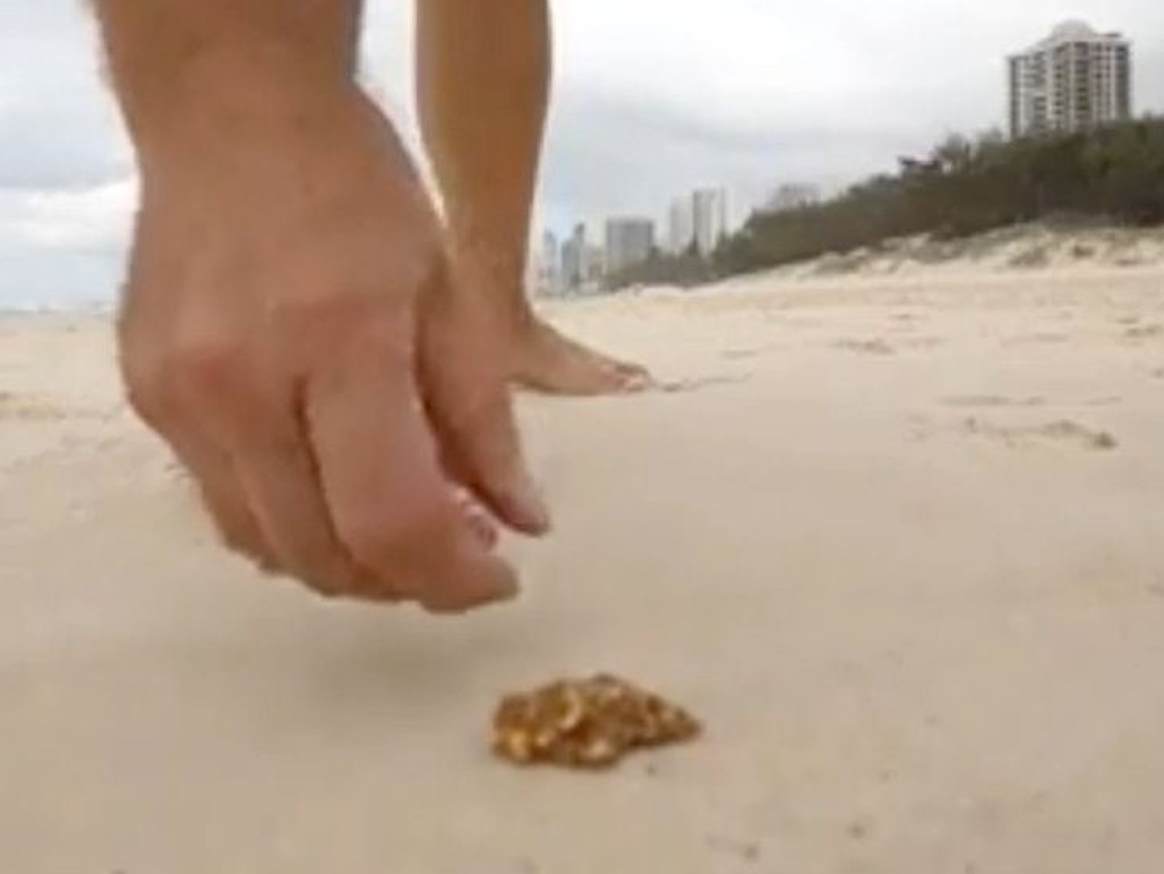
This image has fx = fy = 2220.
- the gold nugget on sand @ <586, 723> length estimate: 6.3 centimetres
